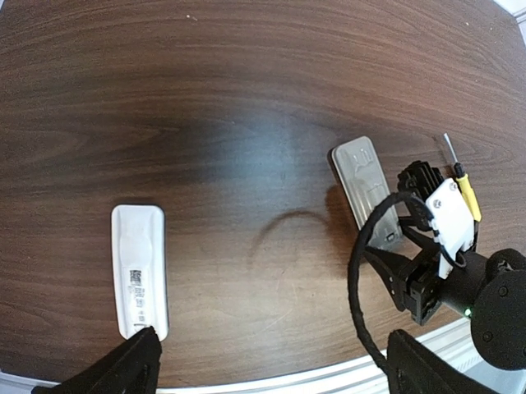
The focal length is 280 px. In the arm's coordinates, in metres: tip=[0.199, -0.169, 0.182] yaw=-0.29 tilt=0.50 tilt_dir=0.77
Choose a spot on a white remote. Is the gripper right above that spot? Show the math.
White remote: pixel (140, 271)
Spot straight below the gripper: (226, 261)
Error right in the image ≈ -0.081 m
Error up in the image ≈ -0.004 m
Image right, in the arm's axes = (cos(yaw), sin(yaw)) = (cos(-0.29), sin(-0.29)) = (0.958, -0.286)
Image up, in the arm's axes = (-sin(yaw), cos(yaw)) = (0.286, 0.958)
Move = error right × image right + error up × image up = -0.081 × (0.958, -0.286) + (-0.004) × (0.286, 0.958) = (-0.079, 0.019) m
Target = tip + move = (0.199, -0.169) + (-0.079, 0.019) = (0.120, -0.150) m
Length of the move = √((-0.079)² + 0.019²) = 0.081 m
Lined up (within 0.02 m)? 0.081 ≥ 0.02, so no
